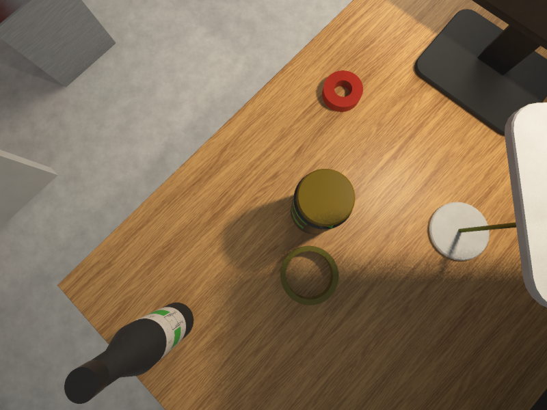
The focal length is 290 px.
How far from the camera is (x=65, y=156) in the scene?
4.574 ft

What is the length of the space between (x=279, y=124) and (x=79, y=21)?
1321 millimetres

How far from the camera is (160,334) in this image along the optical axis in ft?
1.17

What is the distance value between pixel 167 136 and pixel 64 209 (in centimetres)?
58.6

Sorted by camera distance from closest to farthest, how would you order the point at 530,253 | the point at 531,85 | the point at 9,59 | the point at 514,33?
1. the point at 530,253
2. the point at 514,33
3. the point at 531,85
4. the point at 9,59

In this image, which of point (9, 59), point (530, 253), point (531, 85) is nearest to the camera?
point (530, 253)

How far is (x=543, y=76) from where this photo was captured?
1.706 ft

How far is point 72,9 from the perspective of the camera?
1.22 metres

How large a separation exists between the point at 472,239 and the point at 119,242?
603 mm

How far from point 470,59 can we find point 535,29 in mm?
107

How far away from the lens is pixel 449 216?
0.49 meters

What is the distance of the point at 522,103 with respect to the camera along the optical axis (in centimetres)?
51.3

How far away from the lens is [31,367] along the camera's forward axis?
1.25 metres

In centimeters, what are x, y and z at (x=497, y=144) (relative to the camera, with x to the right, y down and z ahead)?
(39.8, -10.8, 51.3)

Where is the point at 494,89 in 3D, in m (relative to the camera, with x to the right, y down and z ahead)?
(0.396, -0.207, 0.518)

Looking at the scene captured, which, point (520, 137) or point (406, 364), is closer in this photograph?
point (520, 137)

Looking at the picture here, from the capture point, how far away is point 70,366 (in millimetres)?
1247

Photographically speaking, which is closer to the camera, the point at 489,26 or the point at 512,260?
the point at 512,260

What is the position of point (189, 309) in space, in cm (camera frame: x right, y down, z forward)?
(-14.0, 17.5, 48.1)

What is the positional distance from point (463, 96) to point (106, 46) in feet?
5.32

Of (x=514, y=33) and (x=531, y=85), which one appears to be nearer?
(x=514, y=33)

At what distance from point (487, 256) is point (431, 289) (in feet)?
0.36

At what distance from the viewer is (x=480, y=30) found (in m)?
0.54
